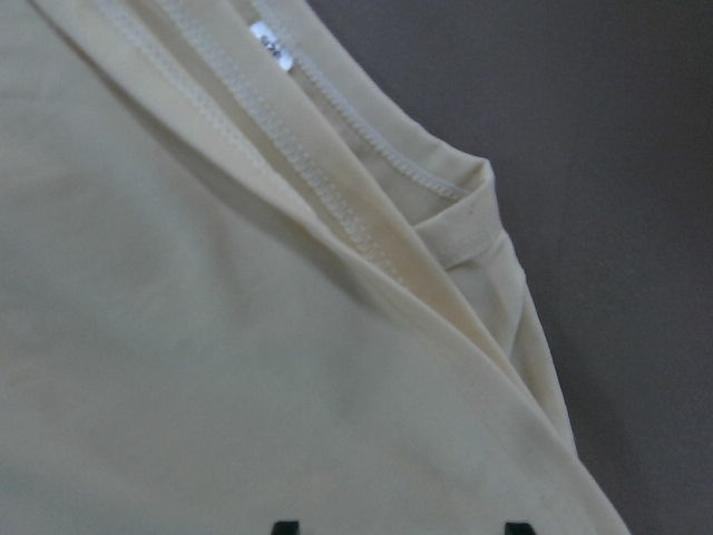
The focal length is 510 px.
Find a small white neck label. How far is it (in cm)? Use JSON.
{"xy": [261, 30], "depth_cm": 18.0}
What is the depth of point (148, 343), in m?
0.18
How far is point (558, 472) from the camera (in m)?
0.18
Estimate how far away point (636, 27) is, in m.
0.18
